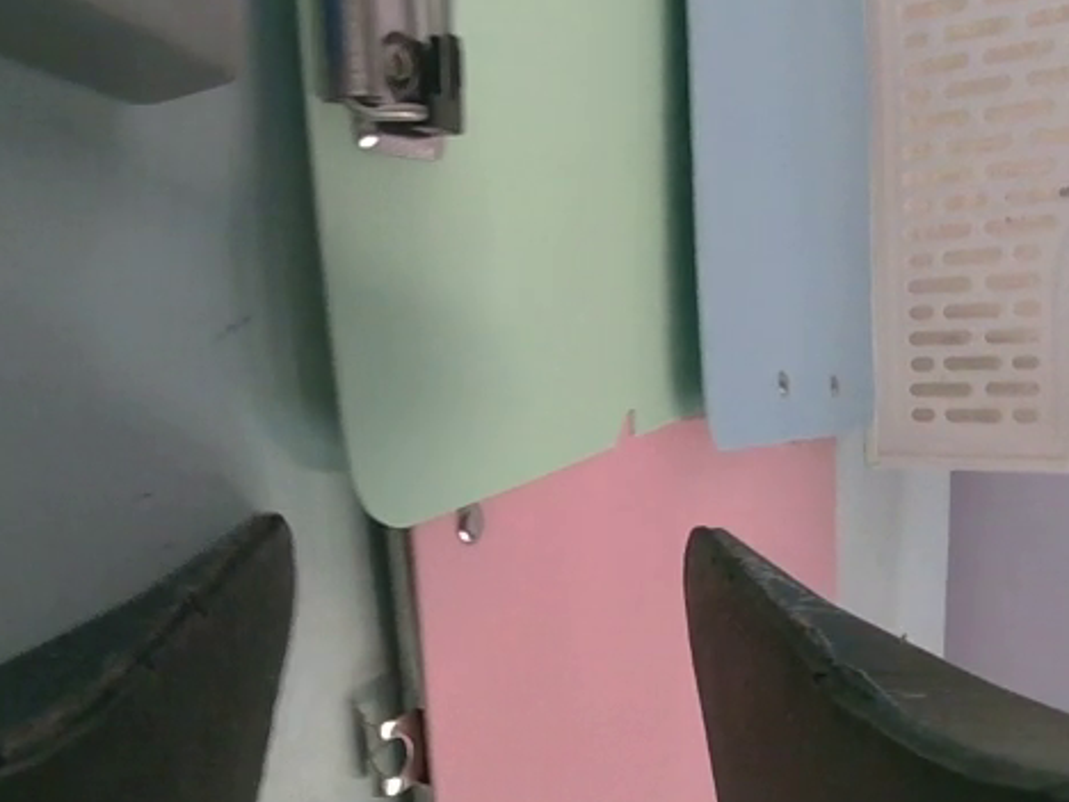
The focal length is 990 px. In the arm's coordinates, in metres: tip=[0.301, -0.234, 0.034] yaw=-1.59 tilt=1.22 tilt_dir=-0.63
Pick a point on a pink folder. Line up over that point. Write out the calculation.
Pink folder: pixel (563, 714)
Spot straight below the gripper: (335, 544)
Offset right in the picture ≈ 0.068 m
Offset up in the picture ≈ -0.044 m
Picture right, in the arm's axes = (cos(yaw), sin(yaw)) = (cos(-1.59), sin(-1.59)) = (-0.019, -1.000)
Picture up, in the arm's axes = (-sin(yaw), cos(yaw)) = (1.000, -0.019)
Move = offset right × picture right + offset up × picture up = 0.068 × (-0.019, -1.000) + (-0.044) × (1.000, -0.019) = (-0.045, -0.067) m
New position = tip + move = (0.301, -0.234) + (-0.045, -0.067) = (0.256, -0.301) m
Length of the move = √((-0.045)² + (-0.067)²) = 0.081 m
Lined up before moving (within 0.02 m)? 0.081 ≥ 0.02, so no
